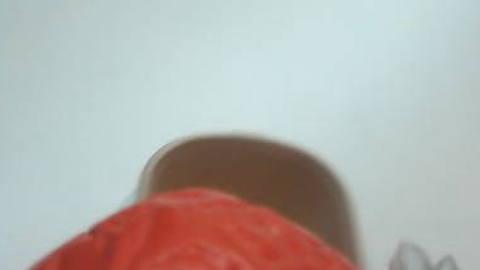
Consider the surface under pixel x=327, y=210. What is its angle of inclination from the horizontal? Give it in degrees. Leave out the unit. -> 71
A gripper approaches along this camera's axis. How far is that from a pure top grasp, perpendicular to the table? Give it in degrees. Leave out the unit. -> 42
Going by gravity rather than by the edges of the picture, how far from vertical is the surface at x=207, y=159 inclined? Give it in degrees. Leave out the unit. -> 20
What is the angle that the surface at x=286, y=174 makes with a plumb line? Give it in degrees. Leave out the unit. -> 14
